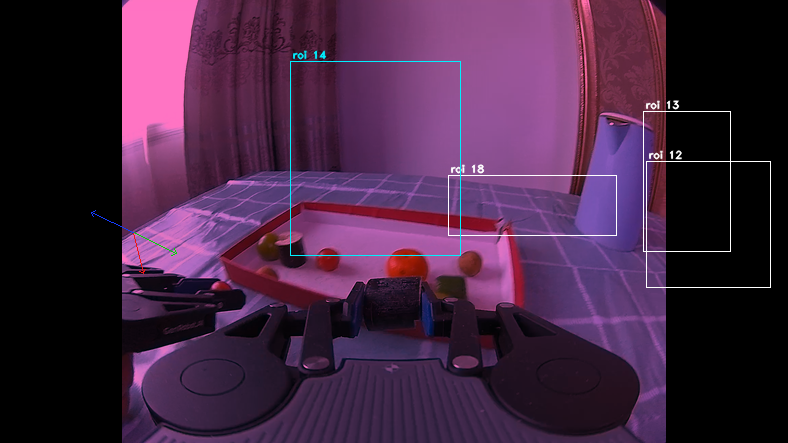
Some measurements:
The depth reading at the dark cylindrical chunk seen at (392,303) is 126 mm.
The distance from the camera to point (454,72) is 965 mm.
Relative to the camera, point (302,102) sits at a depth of 1176 mm.
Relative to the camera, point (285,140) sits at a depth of 1076 mm.
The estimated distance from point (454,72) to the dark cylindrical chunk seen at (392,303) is 1150 mm.
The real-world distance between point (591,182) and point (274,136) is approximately 1214 mm.
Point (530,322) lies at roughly 75 mm from the camera.
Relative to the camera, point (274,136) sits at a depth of 1062 mm.
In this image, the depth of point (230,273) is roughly 254 mm.
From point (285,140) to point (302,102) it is 274 mm.
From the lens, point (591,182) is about 363 mm away.
